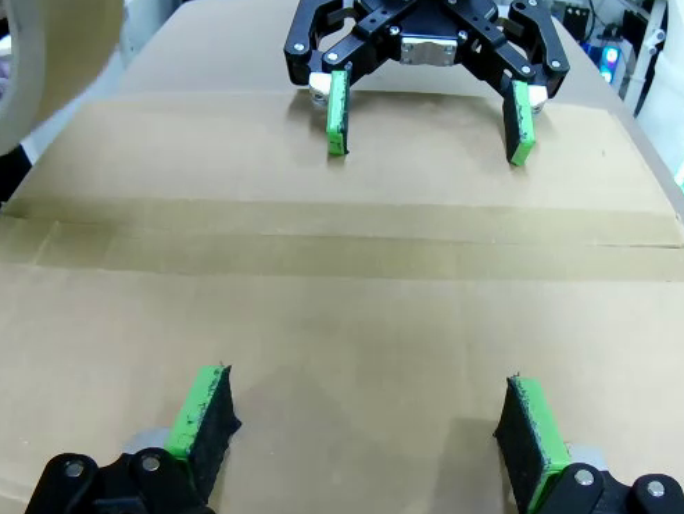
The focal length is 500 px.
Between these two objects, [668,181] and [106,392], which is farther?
[668,181]

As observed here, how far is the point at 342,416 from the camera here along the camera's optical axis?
14.4cm

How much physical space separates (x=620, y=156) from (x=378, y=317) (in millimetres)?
175

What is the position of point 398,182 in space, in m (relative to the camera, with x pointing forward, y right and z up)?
(0.222, 0.025, 0.033)

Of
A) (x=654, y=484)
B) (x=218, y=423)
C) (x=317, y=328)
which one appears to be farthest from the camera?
(x=317, y=328)

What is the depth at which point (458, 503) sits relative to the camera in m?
0.126

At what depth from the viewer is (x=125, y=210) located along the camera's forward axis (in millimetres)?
211

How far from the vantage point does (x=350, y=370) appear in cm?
15.6

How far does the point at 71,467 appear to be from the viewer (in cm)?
8.8

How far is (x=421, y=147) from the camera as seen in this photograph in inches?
9.59

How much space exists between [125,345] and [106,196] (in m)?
0.090

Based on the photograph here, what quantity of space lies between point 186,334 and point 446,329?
0.088 meters

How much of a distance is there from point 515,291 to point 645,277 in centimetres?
6.2

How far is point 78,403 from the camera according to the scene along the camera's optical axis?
14.4cm

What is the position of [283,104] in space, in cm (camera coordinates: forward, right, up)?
(27.3, -3.3, 8.5)

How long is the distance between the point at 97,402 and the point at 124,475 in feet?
0.203

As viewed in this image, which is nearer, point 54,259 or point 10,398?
point 10,398

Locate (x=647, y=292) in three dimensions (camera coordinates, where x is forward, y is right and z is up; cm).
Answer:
(17.7, 12.3, -1.4)

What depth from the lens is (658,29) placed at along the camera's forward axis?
1.321 m

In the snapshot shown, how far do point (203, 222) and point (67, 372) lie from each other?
83mm

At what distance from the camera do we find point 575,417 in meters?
0.143

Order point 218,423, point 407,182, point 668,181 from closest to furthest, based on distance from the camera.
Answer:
point 218,423, point 407,182, point 668,181

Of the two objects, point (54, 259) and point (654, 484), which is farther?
point (54, 259)
